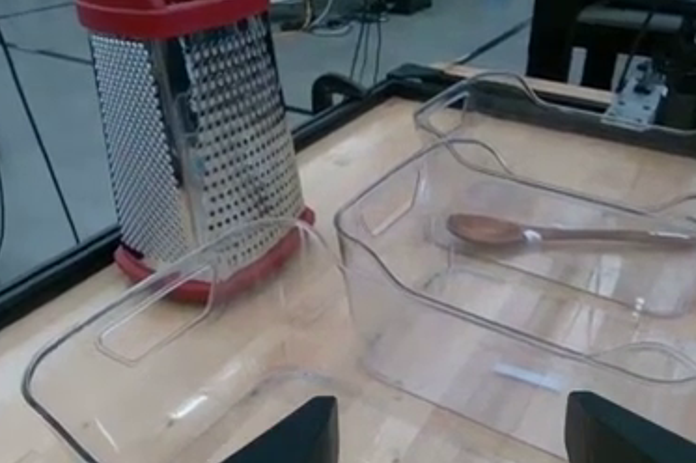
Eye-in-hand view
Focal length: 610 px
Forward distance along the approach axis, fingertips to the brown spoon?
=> 43.2 centimetres.
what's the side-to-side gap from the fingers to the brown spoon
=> Right by 7.4 centimetres.
